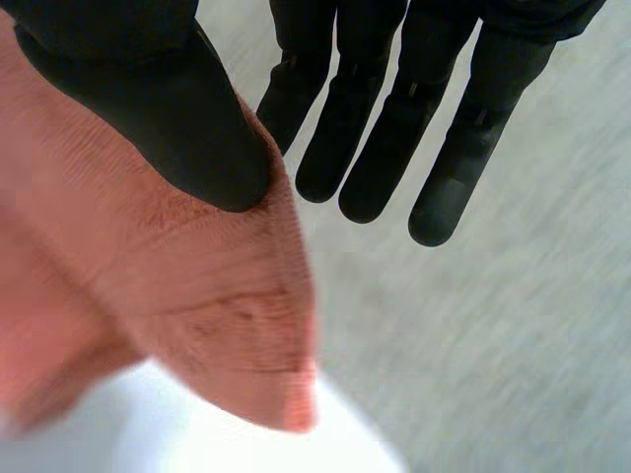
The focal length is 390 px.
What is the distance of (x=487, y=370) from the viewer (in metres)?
0.579

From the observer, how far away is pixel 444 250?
0.567m

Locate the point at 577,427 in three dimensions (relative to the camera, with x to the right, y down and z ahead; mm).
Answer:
(388, 284, 564)

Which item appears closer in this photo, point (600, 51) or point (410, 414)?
point (600, 51)

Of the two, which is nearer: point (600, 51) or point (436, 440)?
point (600, 51)

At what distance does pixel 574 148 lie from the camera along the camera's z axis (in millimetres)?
515

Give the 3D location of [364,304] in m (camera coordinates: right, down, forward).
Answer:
(0.081, 0.111, 0.603)

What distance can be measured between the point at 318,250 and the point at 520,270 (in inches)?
11.50

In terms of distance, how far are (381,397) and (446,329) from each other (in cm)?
15.3

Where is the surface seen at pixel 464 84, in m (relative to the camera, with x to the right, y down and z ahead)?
(0.210, -0.205, 0.531)

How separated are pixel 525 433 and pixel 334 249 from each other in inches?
15.68

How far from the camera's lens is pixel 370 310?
23.71 inches

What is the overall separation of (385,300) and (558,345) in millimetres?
252

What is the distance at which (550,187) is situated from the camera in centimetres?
52.7

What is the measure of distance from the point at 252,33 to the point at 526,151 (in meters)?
0.429

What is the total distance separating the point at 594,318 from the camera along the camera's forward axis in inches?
21.23

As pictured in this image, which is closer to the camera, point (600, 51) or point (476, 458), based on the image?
point (600, 51)

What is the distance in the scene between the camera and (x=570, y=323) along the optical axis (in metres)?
0.546

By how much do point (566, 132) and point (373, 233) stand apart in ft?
0.954

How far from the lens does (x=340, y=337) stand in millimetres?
618

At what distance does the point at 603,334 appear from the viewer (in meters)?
0.539
